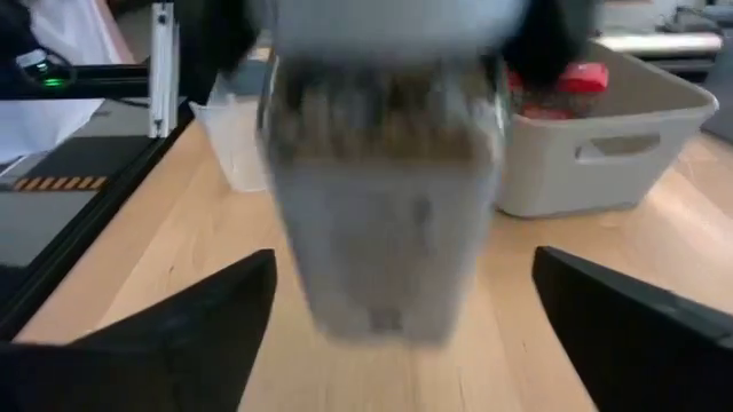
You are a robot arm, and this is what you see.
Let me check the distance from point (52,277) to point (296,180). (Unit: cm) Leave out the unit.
27.7
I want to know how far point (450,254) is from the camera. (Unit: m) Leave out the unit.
0.073
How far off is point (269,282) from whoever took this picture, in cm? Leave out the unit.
9.9
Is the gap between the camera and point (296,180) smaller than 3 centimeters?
nope
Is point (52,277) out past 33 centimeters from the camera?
nope
